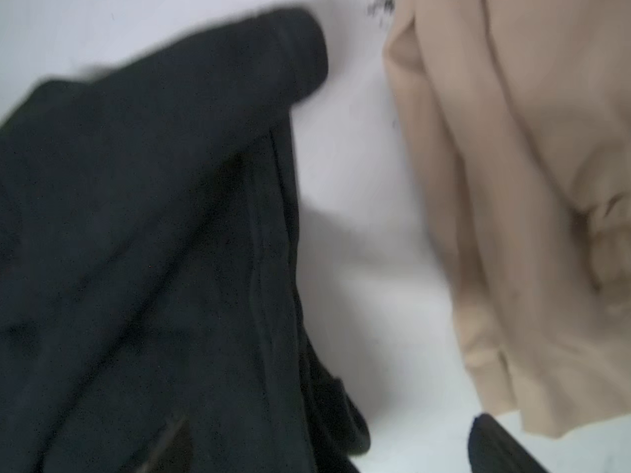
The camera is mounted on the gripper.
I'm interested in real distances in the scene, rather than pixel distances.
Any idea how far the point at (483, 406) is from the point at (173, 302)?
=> Looks like 15.8 centimeters.
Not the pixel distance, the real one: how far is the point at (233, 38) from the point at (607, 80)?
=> approx 16.1 centimeters
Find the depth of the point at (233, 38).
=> Roughly 16.1 centimeters.
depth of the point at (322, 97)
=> It's roughly 19.4 centimeters from the lens.
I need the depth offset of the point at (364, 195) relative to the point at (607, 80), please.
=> The point at (364, 195) is farther by 5.3 centimeters.
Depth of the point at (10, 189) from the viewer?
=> I'd say 15.8 centimeters.
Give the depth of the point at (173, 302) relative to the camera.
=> I'd say 16.5 centimeters.
